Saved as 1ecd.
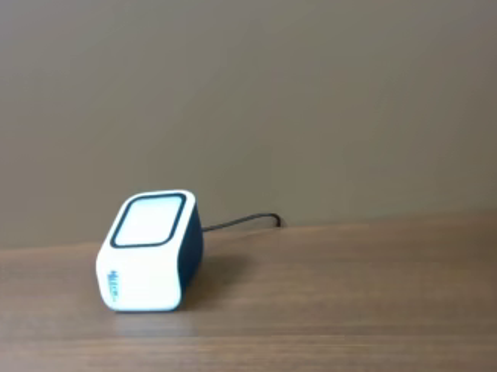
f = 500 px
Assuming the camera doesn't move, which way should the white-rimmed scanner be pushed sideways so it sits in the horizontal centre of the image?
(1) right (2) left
(1)
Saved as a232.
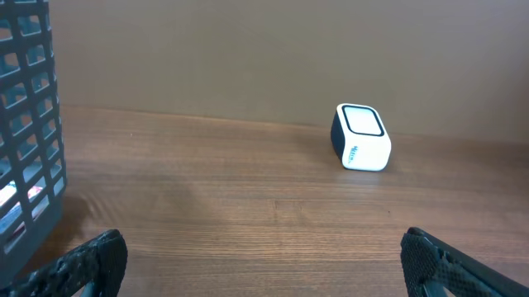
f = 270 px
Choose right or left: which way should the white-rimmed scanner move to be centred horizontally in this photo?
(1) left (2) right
(1)
